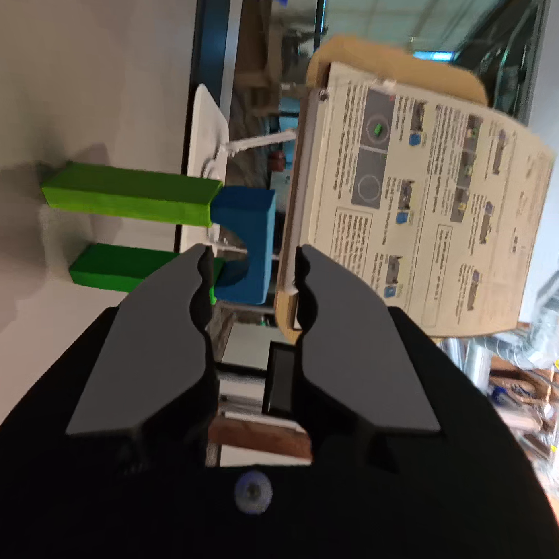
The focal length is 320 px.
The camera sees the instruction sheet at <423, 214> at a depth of 397mm.
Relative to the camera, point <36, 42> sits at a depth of 141mm.
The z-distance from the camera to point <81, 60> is 171mm.
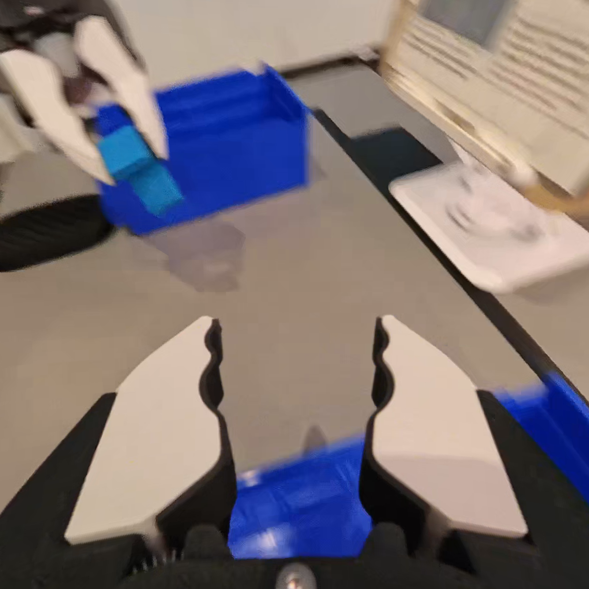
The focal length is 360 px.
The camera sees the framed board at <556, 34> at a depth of 280mm.
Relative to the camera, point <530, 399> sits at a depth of 216mm.
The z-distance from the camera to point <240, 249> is 488mm.
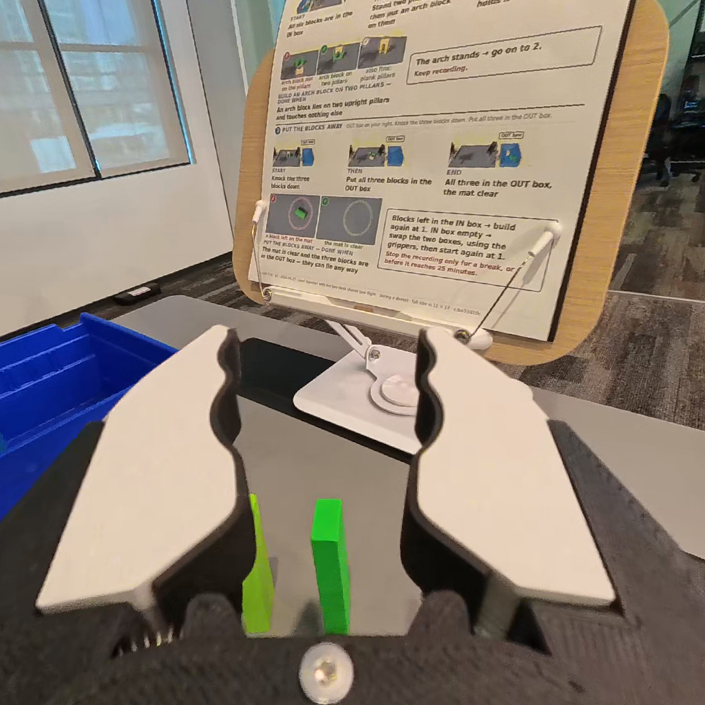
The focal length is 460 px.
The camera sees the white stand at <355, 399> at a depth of 503mm.
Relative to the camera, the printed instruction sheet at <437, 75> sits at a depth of 335mm.
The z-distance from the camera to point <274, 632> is 289mm.
